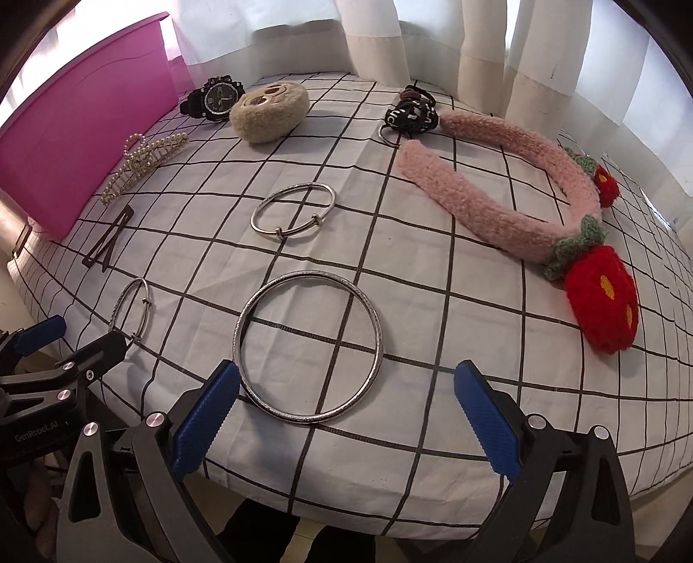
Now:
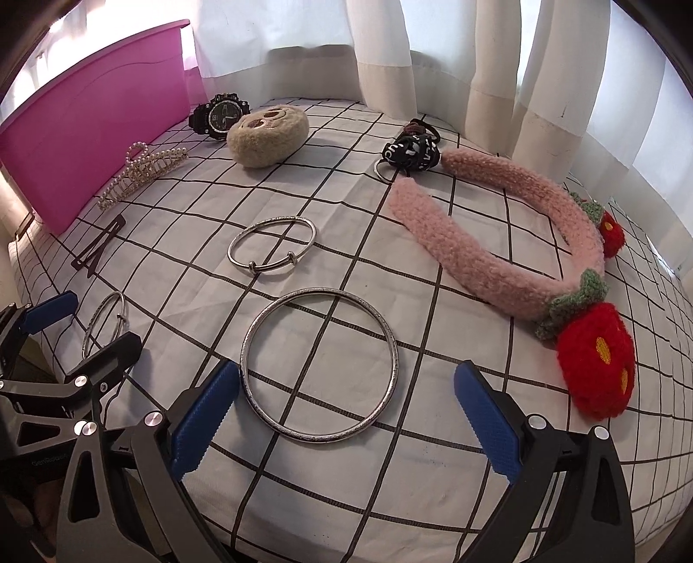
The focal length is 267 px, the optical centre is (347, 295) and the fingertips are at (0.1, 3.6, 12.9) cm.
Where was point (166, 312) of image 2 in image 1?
[196, 287]
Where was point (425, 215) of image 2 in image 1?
[436, 172]
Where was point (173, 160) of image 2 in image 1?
[174, 146]
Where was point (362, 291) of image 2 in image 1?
[387, 243]
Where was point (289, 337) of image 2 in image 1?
[324, 293]
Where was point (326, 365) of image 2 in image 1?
[365, 313]
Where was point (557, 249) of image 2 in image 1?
[556, 200]
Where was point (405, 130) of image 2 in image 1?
[402, 96]
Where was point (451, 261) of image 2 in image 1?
[464, 212]
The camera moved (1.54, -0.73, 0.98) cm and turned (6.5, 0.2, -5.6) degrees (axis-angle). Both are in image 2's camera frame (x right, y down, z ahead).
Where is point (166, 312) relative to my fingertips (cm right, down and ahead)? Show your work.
Same point in image 1: (196, 287)
Lens distortion: too large to triangulate
Estimated depth ~ 12.7 cm
Right of the camera ~ -10.3 cm
Down from the camera ~ 1.0 cm
From the fingertips = (right, down, depth) - fingertips = (-10.3, 1.0, 12.7) - (0.1, 3.6, 12.9) = (-10.4, -2.6, -0.2) cm
If I closed now, would that point be between the fingertips? no
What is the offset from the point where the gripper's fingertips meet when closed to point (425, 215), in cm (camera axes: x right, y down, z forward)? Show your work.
Same point in image 1: (436, 172)
Lens distortion: too large to triangulate
Estimated depth ~ 13.9 cm
Right of the camera ~ 4.3 cm
Down from the camera ~ -4.4 cm
From the fingertips = (right, down, depth) - fingertips = (4.3, -4.4, 13.9) - (0.1, 3.6, 12.9) = (4.2, -8.0, 1.0) cm
If I closed now, would that point be between the fingertips? no
